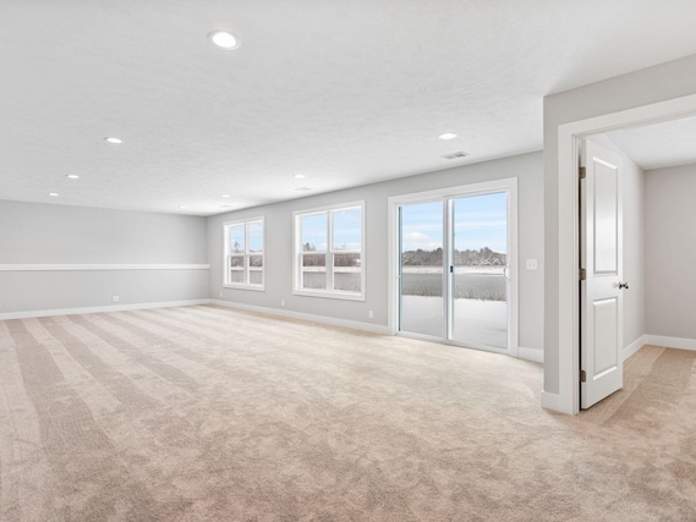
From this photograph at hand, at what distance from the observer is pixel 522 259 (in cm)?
468

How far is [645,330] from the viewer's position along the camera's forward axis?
552 centimetres

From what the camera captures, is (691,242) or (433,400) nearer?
(433,400)

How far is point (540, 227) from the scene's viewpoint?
180 inches

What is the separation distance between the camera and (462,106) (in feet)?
10.7

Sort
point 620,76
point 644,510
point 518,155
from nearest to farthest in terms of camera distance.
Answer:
point 644,510
point 620,76
point 518,155

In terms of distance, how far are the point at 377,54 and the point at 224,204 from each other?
6.86 meters

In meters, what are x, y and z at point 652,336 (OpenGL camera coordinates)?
(4.29, -1.07, -5.47)

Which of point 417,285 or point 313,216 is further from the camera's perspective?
point 417,285

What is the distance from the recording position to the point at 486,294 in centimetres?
833

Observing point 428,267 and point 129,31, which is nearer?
point 129,31

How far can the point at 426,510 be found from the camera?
6.01ft

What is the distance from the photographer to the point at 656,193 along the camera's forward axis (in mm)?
5463

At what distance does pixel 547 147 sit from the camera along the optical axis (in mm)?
3115

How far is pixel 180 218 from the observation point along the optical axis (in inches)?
406

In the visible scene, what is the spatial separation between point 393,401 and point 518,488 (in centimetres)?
132

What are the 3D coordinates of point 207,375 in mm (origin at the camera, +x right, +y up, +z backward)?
(-1432, -1170, -3923)

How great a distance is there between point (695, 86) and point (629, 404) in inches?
95.3

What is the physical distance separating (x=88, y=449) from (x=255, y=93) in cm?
271

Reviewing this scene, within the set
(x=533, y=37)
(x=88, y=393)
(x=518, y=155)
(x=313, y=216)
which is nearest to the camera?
(x=533, y=37)

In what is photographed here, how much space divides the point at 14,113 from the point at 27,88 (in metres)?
0.69

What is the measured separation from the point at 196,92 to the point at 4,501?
2.76 metres

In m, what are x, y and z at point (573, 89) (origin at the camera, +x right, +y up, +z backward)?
(1.72, 1.31, -2.97)
